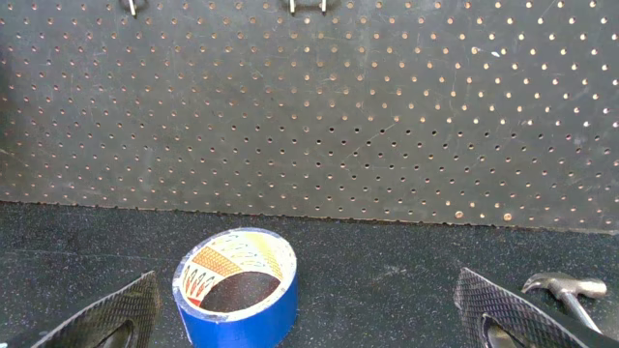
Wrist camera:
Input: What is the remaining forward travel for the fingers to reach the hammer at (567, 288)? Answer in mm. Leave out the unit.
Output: 112
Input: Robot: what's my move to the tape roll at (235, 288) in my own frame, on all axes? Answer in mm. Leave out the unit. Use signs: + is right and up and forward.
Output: [-67, -145, 125]
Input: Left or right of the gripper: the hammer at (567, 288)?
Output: right
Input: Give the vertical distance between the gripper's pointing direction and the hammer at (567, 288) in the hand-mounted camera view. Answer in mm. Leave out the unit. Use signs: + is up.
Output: -127
